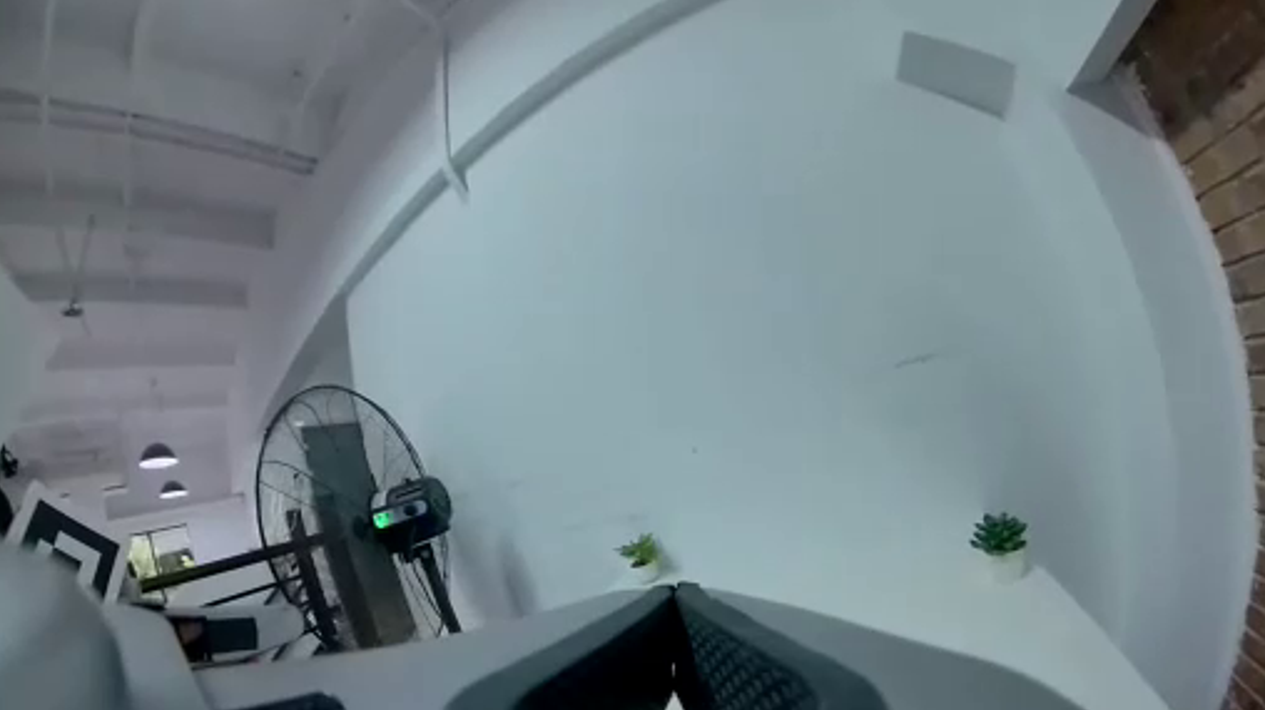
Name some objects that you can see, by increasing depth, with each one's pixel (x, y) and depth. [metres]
- green potted plant: [999, 536]; 0.366 m
- green potted plant: [643, 556]; 0.758 m

